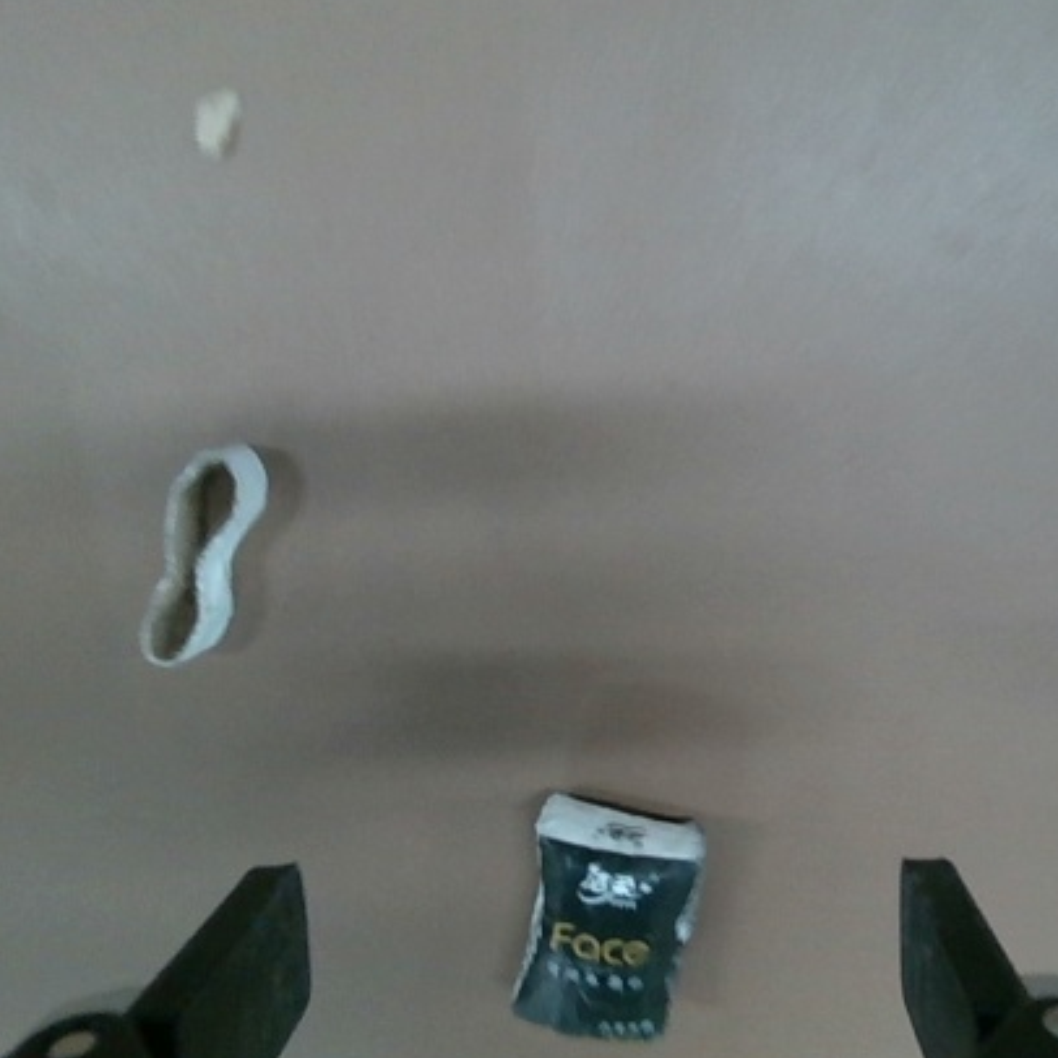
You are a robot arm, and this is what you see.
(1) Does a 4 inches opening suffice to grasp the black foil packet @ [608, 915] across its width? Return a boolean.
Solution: true
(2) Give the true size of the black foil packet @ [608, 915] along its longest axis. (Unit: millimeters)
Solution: Probably 77 millimeters.
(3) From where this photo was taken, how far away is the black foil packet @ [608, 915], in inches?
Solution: 12.7 inches.
